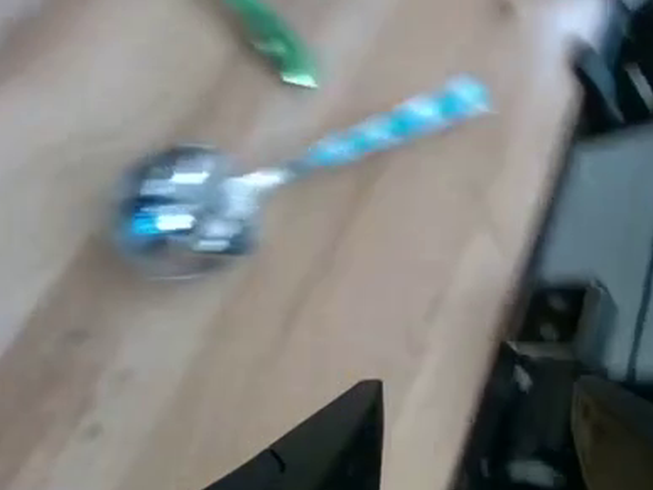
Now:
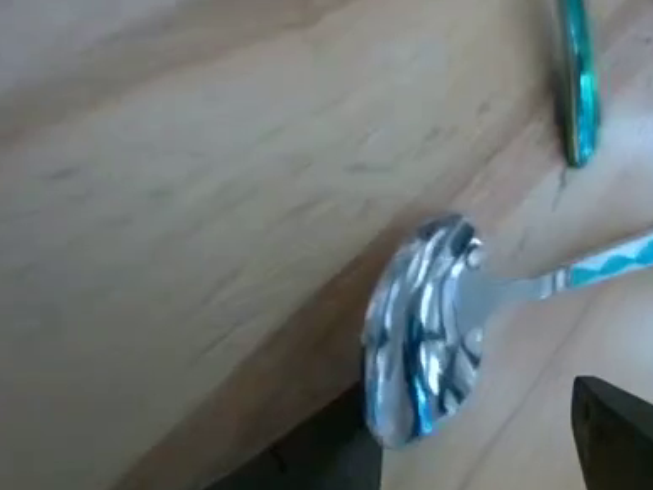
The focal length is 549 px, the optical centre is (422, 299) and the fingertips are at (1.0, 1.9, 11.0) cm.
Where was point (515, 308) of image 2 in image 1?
[273, 196]
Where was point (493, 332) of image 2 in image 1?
[262, 218]
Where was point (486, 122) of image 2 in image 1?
[196, 79]
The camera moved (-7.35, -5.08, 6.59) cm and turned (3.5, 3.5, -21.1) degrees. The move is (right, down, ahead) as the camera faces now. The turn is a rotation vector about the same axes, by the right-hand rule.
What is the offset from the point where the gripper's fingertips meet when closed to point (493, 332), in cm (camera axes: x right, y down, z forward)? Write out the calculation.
Same point in image 1: (262, 218)
Lens distortion: small
Corrected for the turn = (262, 218) rotated by (-3.5, -3.5, 21.1) degrees = (262, 192)
Shift in x = 262 − 493 = -231 px
Pixels from centre = 262 − 422 = -160 px
Depth = (focal length × move right − pixels from centre × move ahead) / shift = (549 × (-7.35) − (-160) × 6.59) / (-231) = (-4035.15 − (-1054.4)) / (-231) = -2980.75 / (-231) = 12.9 cm
Right of the camera = (x − centre x) × depth / focal length = (493 − 422) × 12.9 / 549 = 1.7 cm
Down from the camera = (y − centre y) × depth / focal length = (332 − 299) × 12.9 / 549 = 0.8 cm
Offset = (right, down, depth) − fingertips = (1.7, 0.8, 12.9) − (1.0, 1.9, 11.0) = (0.7, -1.1, 1.9) cm
If I closed now, would that point be between the fingertips? no
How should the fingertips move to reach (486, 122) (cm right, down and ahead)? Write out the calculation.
Same point in image 1: (196, 79)
Lens distortion: small
Corrected for the turn = (196, 79) rotated by (-3.5, -3.5, 21.1) degrees = (252, 40)
Shift in x = 252 − 486 = -234 px
Pixels from centre = 252 − 422 = -170 px
Depth = (focal length × move right − pixels from centre × move ahead) / shift = (549 × (-7.35) − (-170) × 6.59) / (-234) = (-4035.15 − (-1120.3)) / (-234) = -2914.85 / (-234) = 12.5 cm
Right of the camera = (x − centre x) × depth / focal length = (486 − 422) × 12.5 / 549 = 1.5 cm
Down from the camera = (y − centre y) × depth / focal length = (122 − 299) × 12.5 / 549 = -4.0 cm
Offset = (right, down, depth) − fingertips = (1.5, -4.0, 12.5) − (1.0, 1.9, 11.0) = (0.5, -5.9, 1.5) cm
If I closed now, would that point be between the fingertips? no
